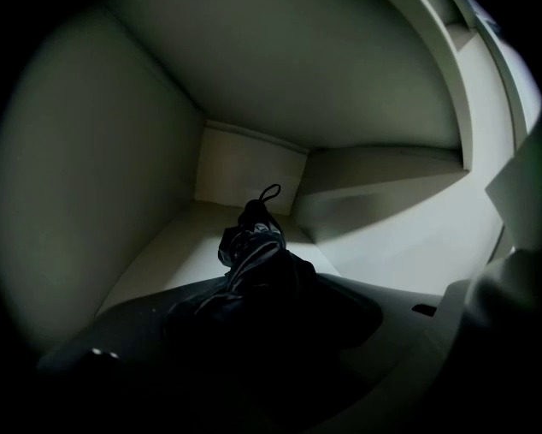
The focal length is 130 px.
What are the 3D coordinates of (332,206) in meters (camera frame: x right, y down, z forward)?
(0.118, -0.020, 0.235)

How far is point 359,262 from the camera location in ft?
0.53

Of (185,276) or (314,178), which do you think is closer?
(185,276)

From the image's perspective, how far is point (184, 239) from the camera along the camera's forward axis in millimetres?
195

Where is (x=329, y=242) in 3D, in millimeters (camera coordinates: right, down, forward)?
(111, 49, 231)

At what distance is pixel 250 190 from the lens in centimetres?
36.1

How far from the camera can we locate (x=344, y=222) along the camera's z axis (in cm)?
20.1

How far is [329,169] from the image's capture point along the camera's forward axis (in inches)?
9.93

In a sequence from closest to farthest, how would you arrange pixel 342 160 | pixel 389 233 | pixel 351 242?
pixel 389 233 → pixel 351 242 → pixel 342 160

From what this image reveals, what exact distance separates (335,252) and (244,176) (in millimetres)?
288

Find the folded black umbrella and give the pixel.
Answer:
(254,272)

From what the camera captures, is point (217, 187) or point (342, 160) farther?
point (217, 187)

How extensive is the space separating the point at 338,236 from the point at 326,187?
108 millimetres

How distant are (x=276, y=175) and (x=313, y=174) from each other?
0.10 meters

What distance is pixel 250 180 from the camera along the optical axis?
1.147 ft

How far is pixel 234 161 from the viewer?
0.32 metres

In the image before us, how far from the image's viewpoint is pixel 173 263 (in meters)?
0.15

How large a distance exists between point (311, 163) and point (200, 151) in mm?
296
